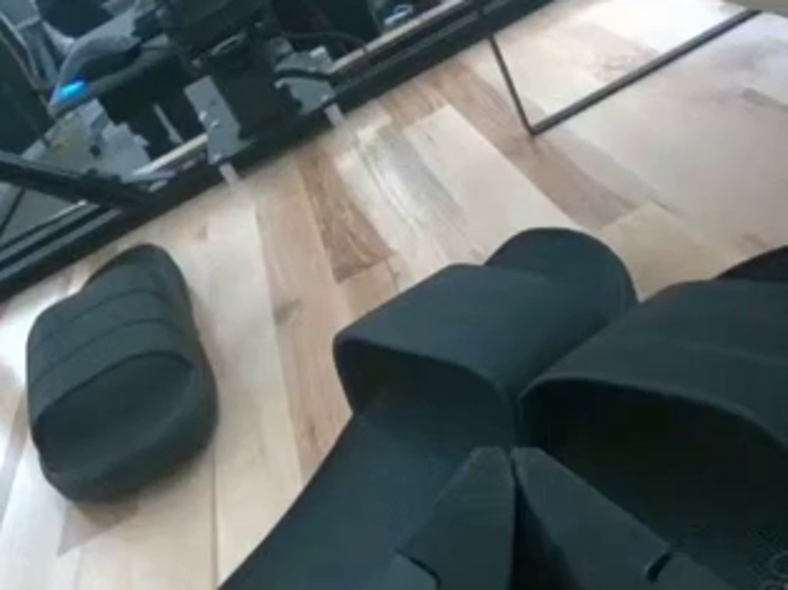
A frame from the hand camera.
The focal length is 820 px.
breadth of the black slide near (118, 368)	9.5 cm
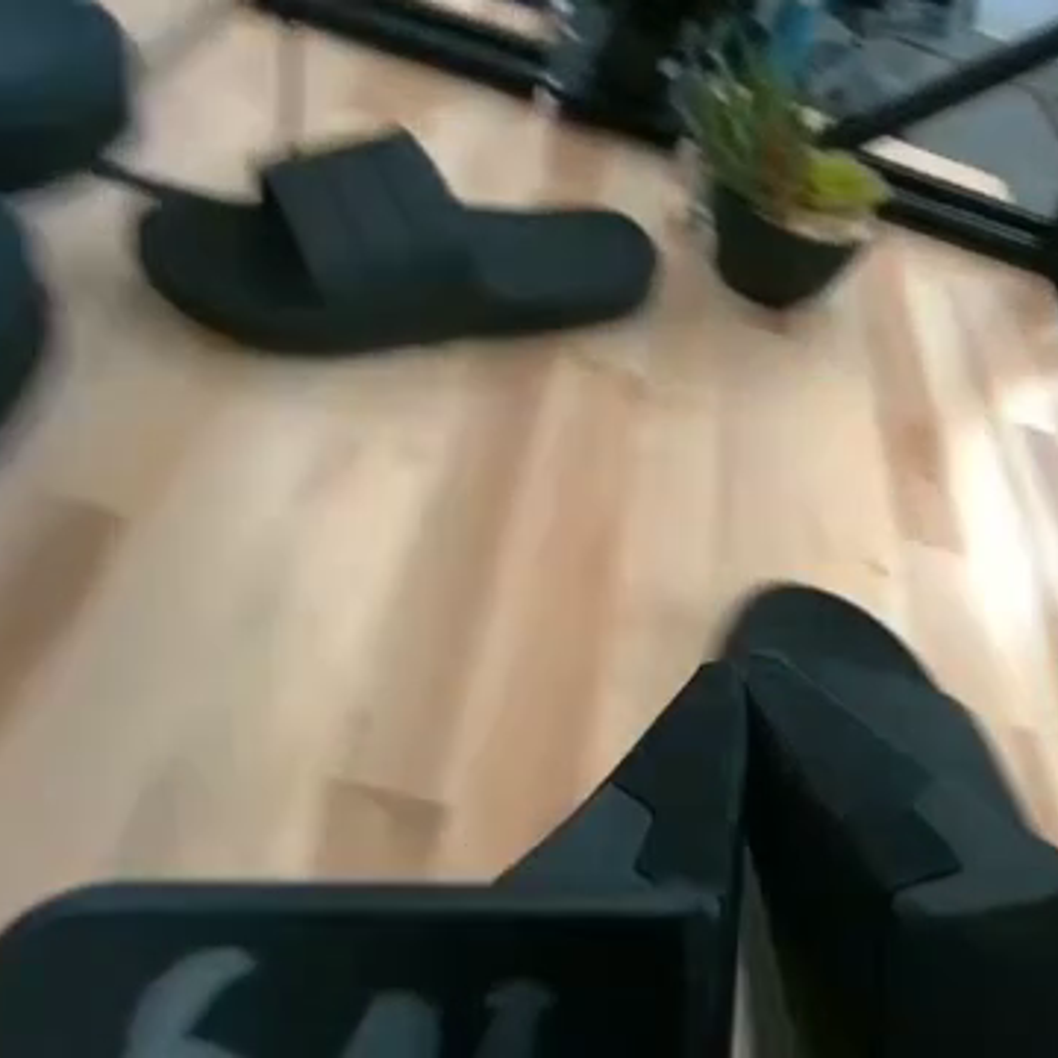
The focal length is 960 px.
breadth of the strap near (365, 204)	7.4 cm
